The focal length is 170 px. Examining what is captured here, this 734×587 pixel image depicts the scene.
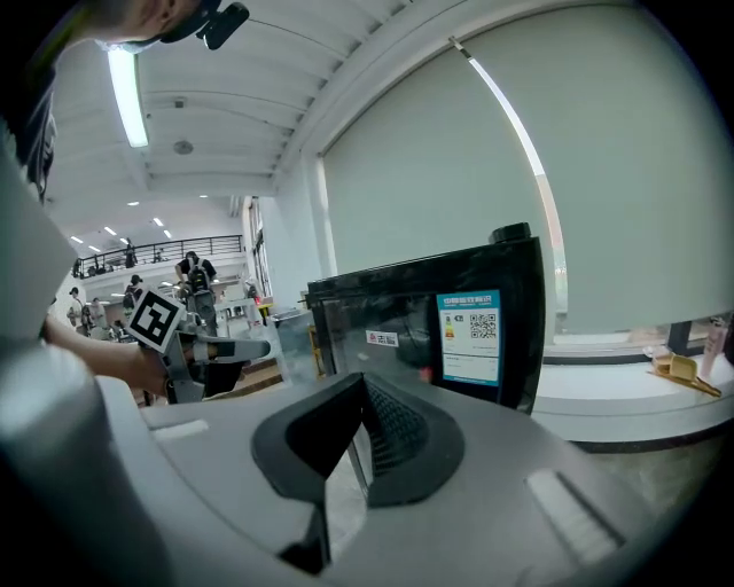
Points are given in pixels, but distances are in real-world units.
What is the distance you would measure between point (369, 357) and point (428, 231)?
100.2 cm

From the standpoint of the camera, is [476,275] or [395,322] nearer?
[476,275]

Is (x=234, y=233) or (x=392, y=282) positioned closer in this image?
(x=392, y=282)

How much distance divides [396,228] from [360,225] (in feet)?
1.260

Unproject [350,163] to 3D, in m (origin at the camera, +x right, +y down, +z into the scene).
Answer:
(-0.123, -1.196, 1.428)

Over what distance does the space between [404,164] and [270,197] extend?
259.6 cm

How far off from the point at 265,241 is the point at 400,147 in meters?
3.102

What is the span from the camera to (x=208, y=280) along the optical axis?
2161mm

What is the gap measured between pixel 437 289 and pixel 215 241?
7504 mm

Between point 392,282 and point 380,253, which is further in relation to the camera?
point 380,253

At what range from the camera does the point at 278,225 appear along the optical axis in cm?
248.4

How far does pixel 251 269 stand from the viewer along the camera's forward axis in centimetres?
533.2

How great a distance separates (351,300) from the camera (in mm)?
290

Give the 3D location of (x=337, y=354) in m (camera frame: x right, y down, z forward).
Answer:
(-0.053, 0.136, 0.347)

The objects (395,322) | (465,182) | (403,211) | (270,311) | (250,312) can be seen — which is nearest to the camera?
(395,322)

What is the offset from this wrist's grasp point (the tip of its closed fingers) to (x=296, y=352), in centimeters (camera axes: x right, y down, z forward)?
(-59.5, 51.3, 134.9)

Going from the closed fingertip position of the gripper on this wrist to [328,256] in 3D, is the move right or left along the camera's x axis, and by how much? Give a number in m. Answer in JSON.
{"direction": "left", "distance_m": 0.356}

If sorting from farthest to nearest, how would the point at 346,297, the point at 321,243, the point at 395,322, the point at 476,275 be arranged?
the point at 321,243
the point at 346,297
the point at 395,322
the point at 476,275

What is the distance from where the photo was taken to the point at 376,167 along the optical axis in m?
1.233

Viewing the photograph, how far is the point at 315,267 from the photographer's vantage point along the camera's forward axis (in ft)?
5.870

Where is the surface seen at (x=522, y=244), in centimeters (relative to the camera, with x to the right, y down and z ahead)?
(14.6, -4.1, 12.4)

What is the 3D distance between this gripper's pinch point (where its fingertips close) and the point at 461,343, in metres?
0.139

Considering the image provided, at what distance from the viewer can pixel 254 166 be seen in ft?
6.278

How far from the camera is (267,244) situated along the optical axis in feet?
10.050

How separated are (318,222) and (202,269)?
203.5 cm

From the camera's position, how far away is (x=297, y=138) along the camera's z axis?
1535mm

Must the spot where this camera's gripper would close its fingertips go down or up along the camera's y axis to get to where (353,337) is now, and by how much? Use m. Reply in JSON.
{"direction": "down", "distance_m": 0.032}
